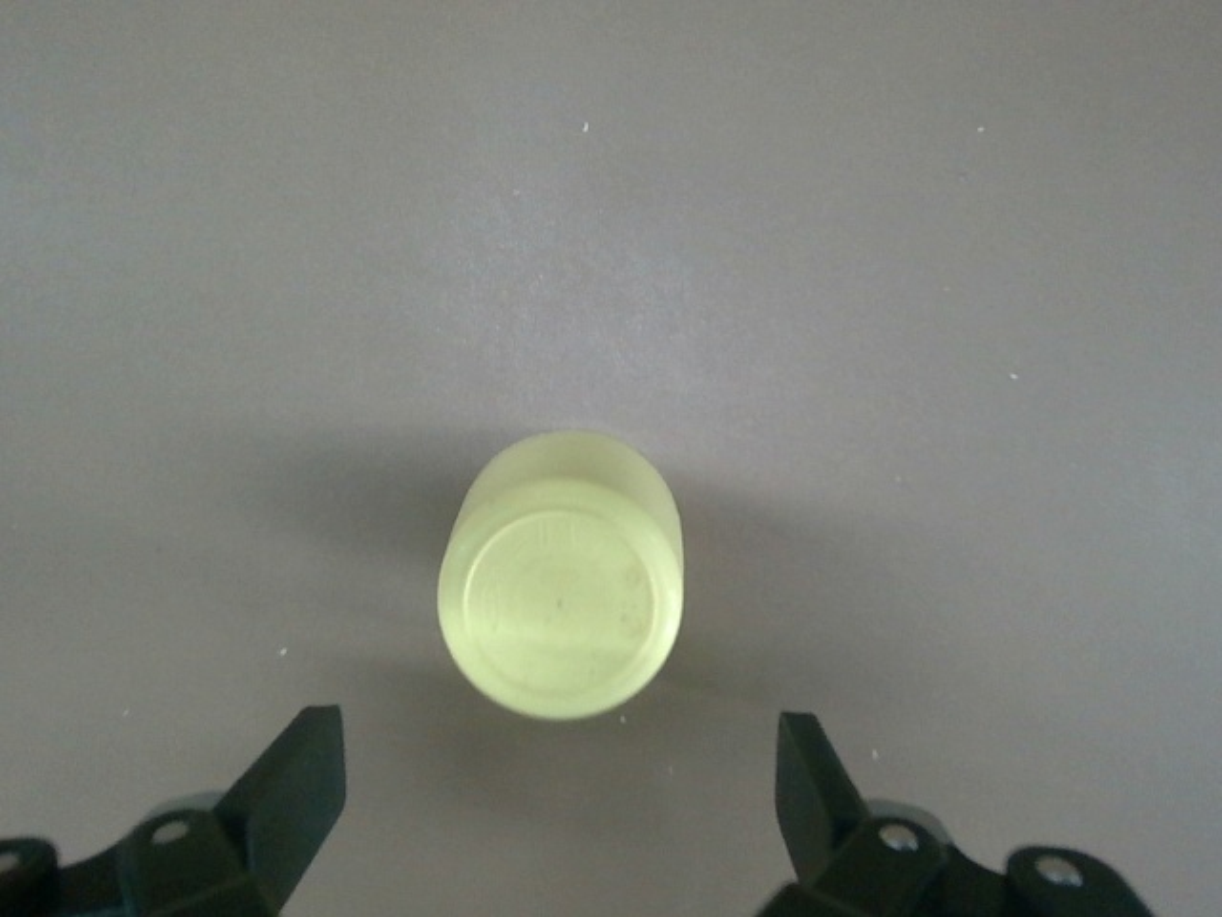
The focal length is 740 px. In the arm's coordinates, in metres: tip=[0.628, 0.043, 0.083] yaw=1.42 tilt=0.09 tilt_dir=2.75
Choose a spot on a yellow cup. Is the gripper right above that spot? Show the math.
Yellow cup: pixel (566, 595)
Spot straight below the gripper: (568, 718)
Offset right in the picture ≈ 0.001 m
Offset up in the picture ≈ 0.029 m
Picture right, in the arm's axes = (cos(yaw), sin(yaw)) = (cos(1.42), sin(1.42)) = (0.150, 0.989)
Picture up, in the arm's axes = (-sin(yaw), cos(yaw)) = (-0.989, 0.150)
Move = offset right × picture right + offset up × picture up = 0.001 × (0.150, 0.989) + 0.029 × (-0.989, 0.150) = (-0.029, 0.005) m
New position = tip + move = (0.628, 0.043) + (-0.029, 0.005) = (0.599, 0.048) m
Length of the move = √((-0.029)² + 0.005²) = 0.029 m
Lined up (within 0.02 m)? 0.029 ≥ 0.02, so no
